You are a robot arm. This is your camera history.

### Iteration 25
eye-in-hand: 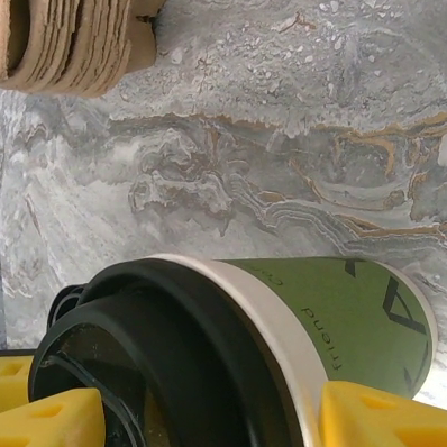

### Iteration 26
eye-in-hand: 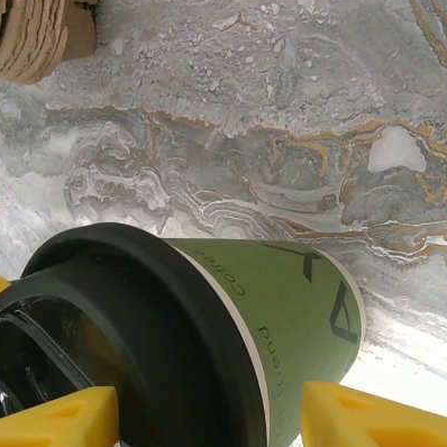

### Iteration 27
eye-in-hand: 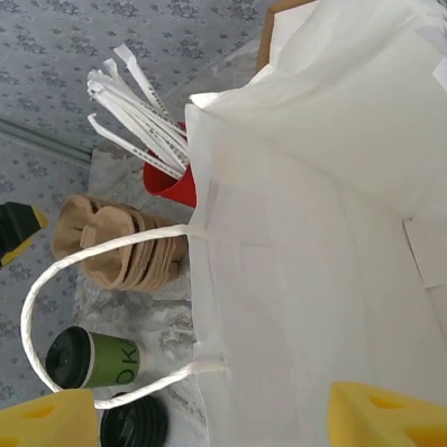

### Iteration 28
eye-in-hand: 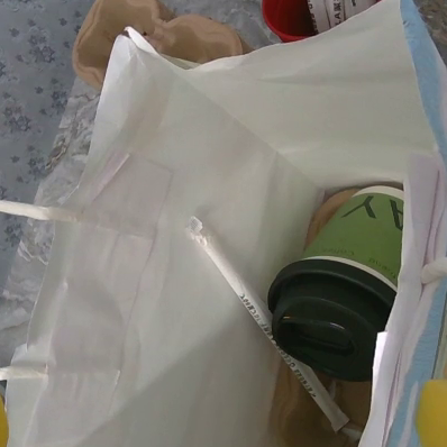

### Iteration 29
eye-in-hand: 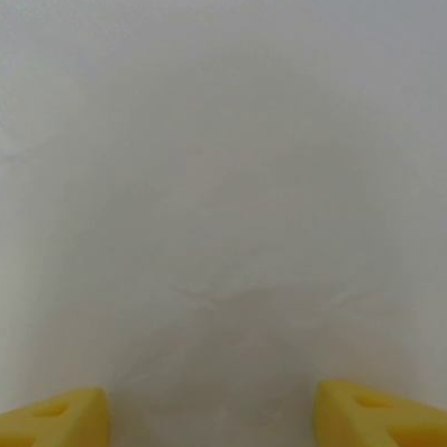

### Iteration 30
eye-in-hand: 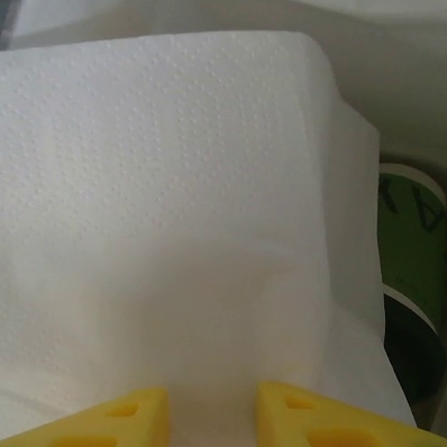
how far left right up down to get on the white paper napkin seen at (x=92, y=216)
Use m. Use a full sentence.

To aim the arm at the white paper napkin seen at (x=92, y=216), jog it 0.023 m to the left and 0.040 m up.

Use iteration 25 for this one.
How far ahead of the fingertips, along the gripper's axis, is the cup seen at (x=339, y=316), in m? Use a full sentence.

The gripper's remaining advance to be level with the cup seen at (x=339, y=316) is 0.032 m.

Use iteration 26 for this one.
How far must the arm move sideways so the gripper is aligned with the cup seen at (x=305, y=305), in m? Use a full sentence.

Measured left/right from the fingertips, the cup seen at (x=305, y=305) sits 0.028 m to the right.

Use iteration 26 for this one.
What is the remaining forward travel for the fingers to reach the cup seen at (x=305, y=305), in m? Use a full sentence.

The forward distance from the fingertips along the gripper's axis to the cup seen at (x=305, y=305) is 0.039 m.

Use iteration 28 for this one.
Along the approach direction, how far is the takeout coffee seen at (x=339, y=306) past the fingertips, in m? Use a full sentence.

Counting only the direction the gripper points, the takeout coffee seen at (x=339, y=306) is ahead of the jaw tips by 0.126 m.

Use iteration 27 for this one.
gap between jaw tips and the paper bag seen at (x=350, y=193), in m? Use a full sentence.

The Euclidean distance from the gripper fingertips to the paper bag seen at (x=350, y=193) is 0.276 m.

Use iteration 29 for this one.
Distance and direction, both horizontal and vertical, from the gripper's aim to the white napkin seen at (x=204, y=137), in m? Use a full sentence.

Lining the jaws up with the white napkin seen at (x=204, y=137) requires a translation of 0.001 m to the left and 0.050 m up.

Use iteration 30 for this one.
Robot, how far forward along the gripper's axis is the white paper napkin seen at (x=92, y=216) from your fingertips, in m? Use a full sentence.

Along the tool axis, the white paper napkin seen at (x=92, y=216) sits beyond the tool tip by 0.009 m.

